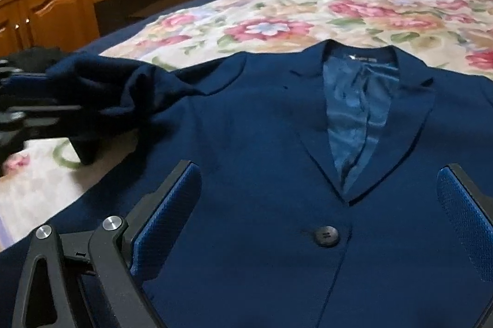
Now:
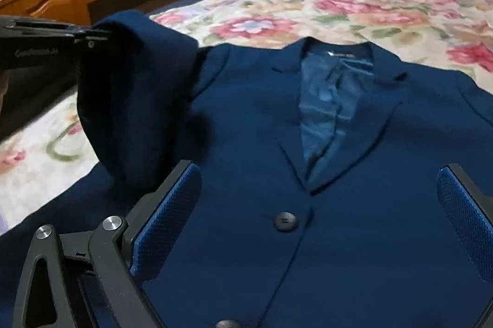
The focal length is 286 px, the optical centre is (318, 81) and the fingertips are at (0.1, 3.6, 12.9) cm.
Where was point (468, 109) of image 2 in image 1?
out of view
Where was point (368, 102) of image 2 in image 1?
[399, 108]
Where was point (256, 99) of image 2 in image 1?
[278, 105]
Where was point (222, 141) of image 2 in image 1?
[244, 149]
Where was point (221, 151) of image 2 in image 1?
[244, 160]
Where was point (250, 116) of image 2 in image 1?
[273, 122]
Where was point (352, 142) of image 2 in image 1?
[384, 149]
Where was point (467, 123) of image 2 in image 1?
out of view
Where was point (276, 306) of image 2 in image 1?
[324, 325]
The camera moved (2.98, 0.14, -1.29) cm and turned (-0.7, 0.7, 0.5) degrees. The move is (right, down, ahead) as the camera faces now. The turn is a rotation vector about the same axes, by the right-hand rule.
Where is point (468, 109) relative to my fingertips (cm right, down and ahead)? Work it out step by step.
In image 1: out of view, so can't triangulate
Depth by eye ≈ 32.0 cm
Right of the camera ≈ 18.7 cm
Down from the camera ≈ 3.4 cm
From the fingertips = (right, down, depth) - fingertips = (18.7, 3.4, 32.0) - (0.1, 3.6, 12.9) = (18.6, -0.2, 19.1) cm
Would the fingertips close on that exact spot? no
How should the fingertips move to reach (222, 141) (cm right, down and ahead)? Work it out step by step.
In image 1: (244, 149)
Lens distortion: too large to triangulate
Depth by eye ≈ 28.1 cm
Right of the camera ≈ -9.9 cm
Down from the camera ≈ 6.2 cm
From the fingertips = (right, down, depth) - fingertips = (-9.9, 6.2, 28.1) - (0.1, 3.6, 12.9) = (-10.0, 2.6, 15.2) cm
Would the fingertips close on that exact spot? no
